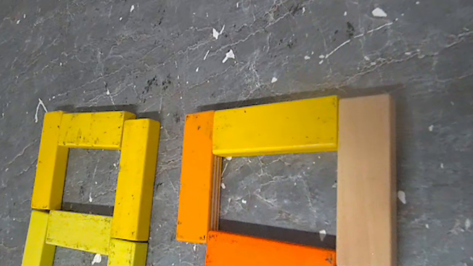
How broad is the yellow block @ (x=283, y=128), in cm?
Close to 3.1 centimetres.

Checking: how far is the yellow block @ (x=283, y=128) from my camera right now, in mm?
Maybe 263 millimetres.

